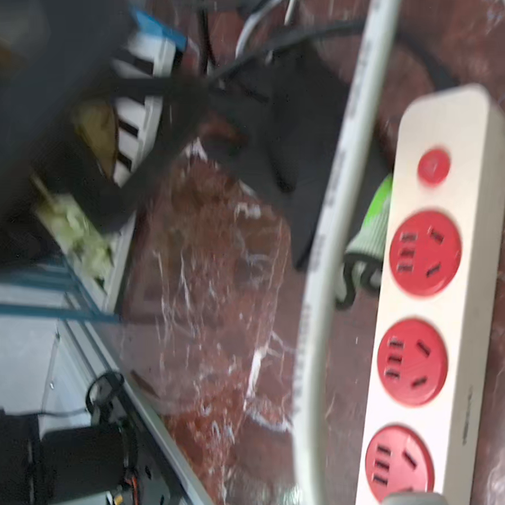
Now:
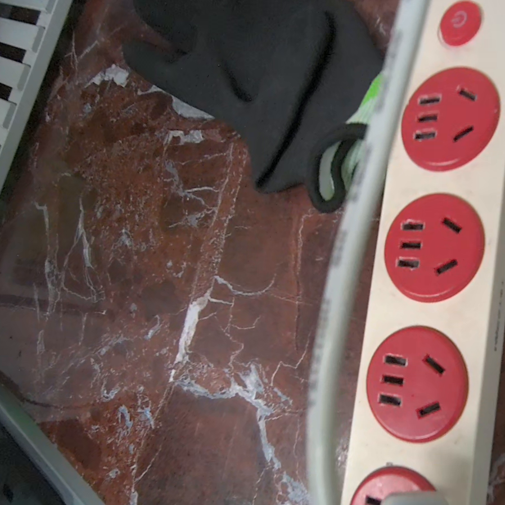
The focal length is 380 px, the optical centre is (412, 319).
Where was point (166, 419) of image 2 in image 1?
[241, 438]
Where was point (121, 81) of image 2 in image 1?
[203, 156]
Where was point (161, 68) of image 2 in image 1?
[226, 160]
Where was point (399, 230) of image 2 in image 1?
[387, 344]
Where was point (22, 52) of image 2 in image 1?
[136, 130]
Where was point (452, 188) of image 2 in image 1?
[426, 313]
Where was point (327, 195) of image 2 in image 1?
[341, 297]
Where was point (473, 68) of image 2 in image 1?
[443, 210]
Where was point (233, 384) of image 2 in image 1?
[284, 421]
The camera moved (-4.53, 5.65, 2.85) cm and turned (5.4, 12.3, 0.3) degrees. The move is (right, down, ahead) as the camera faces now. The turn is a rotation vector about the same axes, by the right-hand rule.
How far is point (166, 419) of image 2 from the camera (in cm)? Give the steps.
Match in image 1: (241, 438)
Lens distortion: small, but non-square pixels can throw off triangulation
Estimated depth ≈ 21.6 cm
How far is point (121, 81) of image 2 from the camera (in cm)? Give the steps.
Match in image 1: (203, 156)
Lens distortion: small, but non-square pixels can throw off triangulation
Estimated depth ≈ 27.8 cm
